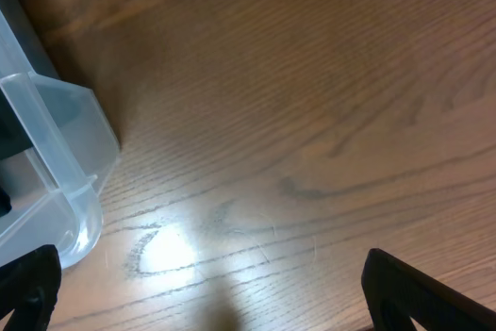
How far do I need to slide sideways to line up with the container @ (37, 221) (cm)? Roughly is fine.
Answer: 16 centimetres left
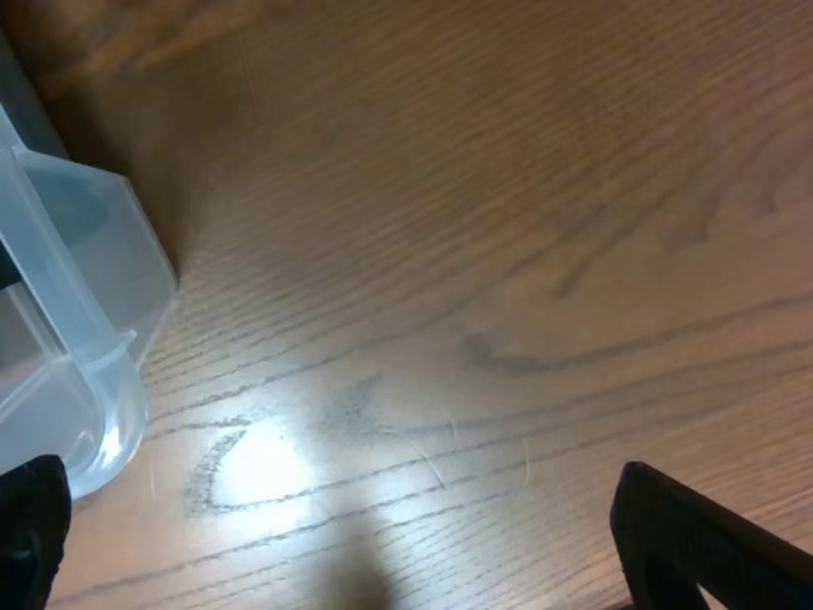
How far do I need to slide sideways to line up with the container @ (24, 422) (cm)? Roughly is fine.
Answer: 17 centimetres left
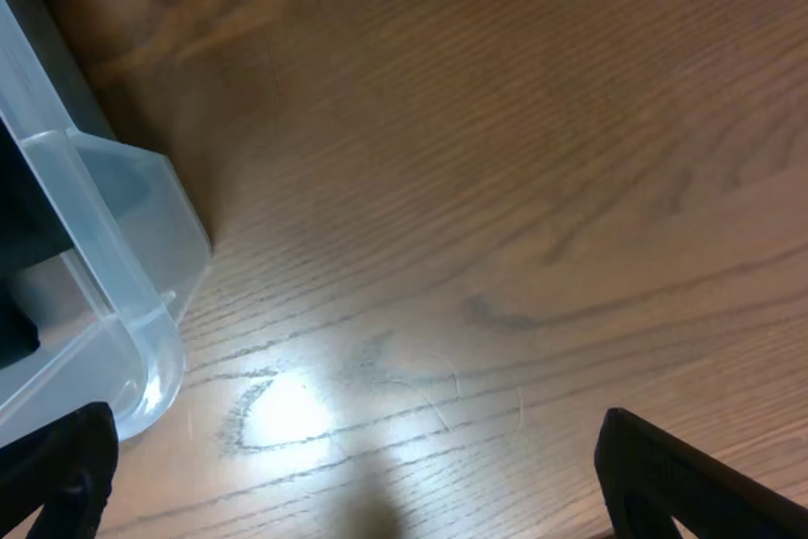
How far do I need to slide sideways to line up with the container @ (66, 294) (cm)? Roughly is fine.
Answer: 16 centimetres left
